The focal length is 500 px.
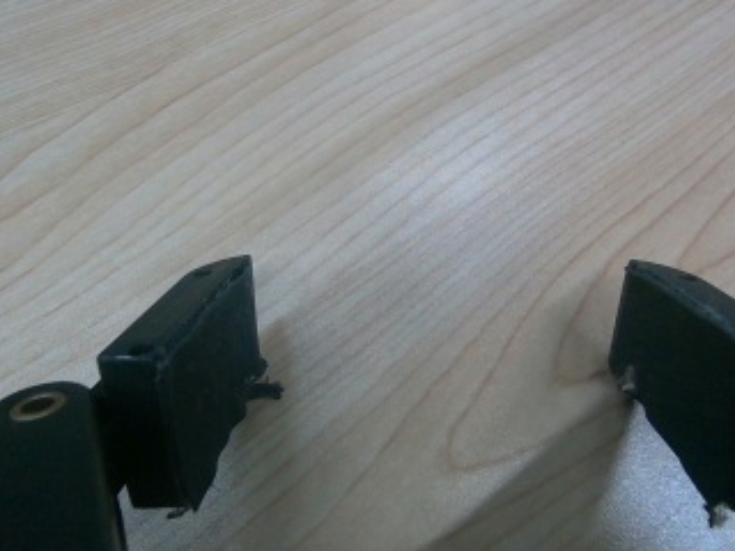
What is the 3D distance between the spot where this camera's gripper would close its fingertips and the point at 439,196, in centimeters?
2.9

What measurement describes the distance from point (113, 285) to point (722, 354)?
117 millimetres

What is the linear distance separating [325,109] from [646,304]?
0.095 meters

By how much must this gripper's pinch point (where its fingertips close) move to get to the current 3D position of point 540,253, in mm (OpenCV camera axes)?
(25, -13, 1)

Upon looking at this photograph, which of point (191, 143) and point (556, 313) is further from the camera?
point (191, 143)

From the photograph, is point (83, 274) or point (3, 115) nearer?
point (83, 274)

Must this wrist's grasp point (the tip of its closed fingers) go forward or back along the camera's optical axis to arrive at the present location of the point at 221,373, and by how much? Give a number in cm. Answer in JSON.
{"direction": "back", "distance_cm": 3.6}

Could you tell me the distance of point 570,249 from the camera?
4.51 inches

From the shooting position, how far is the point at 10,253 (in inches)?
4.72

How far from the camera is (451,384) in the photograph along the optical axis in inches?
4.00

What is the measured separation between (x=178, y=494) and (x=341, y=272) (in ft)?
0.196

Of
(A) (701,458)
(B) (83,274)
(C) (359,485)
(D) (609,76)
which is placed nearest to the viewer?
(A) (701,458)

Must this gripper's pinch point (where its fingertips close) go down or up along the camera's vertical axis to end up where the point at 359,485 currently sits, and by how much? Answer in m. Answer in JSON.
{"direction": "down", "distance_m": 0.032}

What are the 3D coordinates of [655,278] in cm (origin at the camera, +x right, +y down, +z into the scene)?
(4.7, 0.1, 7.9)

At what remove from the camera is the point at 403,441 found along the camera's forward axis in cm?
9.7

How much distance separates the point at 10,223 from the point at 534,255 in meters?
0.126

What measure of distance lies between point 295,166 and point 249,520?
81 mm

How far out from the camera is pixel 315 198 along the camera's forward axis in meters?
0.124

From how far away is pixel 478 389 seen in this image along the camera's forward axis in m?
0.101

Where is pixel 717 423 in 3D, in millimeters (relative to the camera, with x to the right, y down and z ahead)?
(48, 20, 66)

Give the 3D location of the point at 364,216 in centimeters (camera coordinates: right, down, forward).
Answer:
(-0.1, -1.4, 12.1)

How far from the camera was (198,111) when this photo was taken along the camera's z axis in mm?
138

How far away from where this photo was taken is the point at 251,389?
100mm

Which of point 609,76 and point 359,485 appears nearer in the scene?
point 359,485

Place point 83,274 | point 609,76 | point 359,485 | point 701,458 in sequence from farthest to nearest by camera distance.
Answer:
point 609,76
point 83,274
point 359,485
point 701,458

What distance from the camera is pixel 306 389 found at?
0.103 metres

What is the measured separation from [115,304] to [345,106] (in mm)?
76
